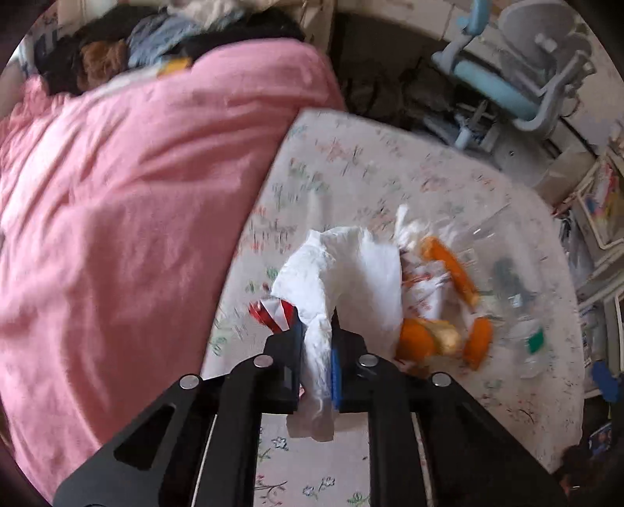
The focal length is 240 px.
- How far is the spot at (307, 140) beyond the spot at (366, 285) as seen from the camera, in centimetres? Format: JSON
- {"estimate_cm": 13}
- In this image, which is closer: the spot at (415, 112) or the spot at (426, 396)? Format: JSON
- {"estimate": "spot at (426, 396)"}
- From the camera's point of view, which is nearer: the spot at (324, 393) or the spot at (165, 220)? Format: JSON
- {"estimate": "spot at (324, 393)"}
